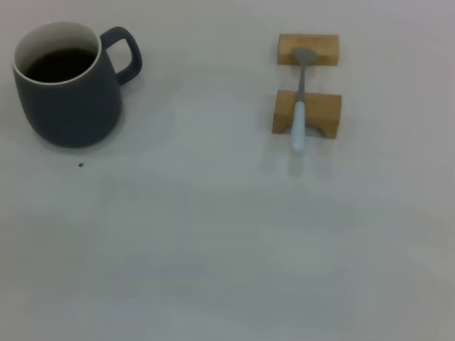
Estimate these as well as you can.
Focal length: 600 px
(1) Scanning this photo from top to bottom, which of the wooden block at (325, 44) or the cup do you reach last?
Solution: the cup
(2) If the arms must not cross, with one working from the image's left and the other from its right, which object goes to the right arm, the wooden block at (325, 44) or the cup?
Solution: the wooden block
(3) If the cup shifted slightly left in the frame, would the horizontal distance between the cup and the wooden block at (325, 44) shrink?
Solution: no
